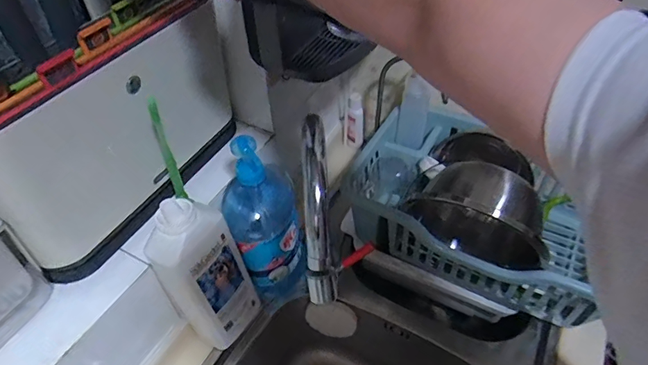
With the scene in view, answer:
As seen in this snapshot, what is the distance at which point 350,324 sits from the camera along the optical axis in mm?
701

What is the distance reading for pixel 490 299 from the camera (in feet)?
2.200

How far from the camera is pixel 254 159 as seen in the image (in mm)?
522

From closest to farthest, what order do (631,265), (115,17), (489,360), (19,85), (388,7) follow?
1. (631,265)
2. (388,7)
3. (19,85)
4. (115,17)
5. (489,360)

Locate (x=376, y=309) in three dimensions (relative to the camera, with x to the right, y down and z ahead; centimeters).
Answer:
(8.2, 19.8, 68.0)

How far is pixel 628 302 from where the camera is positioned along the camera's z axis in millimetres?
215

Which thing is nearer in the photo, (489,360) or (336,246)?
(489,360)

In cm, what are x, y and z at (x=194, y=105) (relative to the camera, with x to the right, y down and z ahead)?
(-17.4, -10.3, 58.7)

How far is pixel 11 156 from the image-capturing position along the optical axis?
414mm

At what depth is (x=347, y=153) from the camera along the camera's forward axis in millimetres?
934

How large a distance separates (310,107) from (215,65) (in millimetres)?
329

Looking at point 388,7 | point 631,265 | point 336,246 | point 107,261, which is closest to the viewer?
point 631,265

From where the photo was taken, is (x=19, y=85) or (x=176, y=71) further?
(x=176, y=71)

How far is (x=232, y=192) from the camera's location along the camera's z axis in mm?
588

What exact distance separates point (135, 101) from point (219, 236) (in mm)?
183

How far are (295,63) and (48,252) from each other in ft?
1.144

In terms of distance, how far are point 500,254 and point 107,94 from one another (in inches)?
23.23

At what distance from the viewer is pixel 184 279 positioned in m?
0.500

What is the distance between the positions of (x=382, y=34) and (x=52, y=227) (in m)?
0.410

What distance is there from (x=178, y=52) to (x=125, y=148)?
13.2 centimetres

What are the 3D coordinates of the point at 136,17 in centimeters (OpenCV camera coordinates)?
(-21.2, -18.6, 49.2)

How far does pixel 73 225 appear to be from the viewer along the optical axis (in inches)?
19.37
